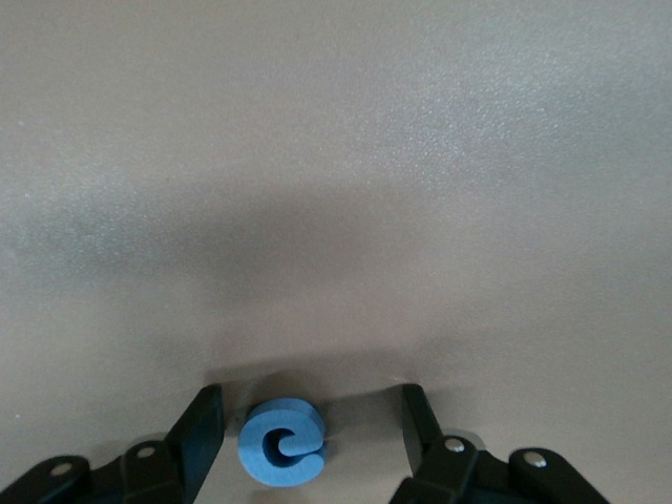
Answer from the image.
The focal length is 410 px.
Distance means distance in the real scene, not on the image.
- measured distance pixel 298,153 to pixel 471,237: 0.066 meters
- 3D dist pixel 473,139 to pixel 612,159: 0.049 meters
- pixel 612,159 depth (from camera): 0.137 meters
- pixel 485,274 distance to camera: 0.143 meters
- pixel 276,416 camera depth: 0.139 meters
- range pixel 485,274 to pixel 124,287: 0.128 meters
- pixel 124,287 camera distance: 0.144 meters
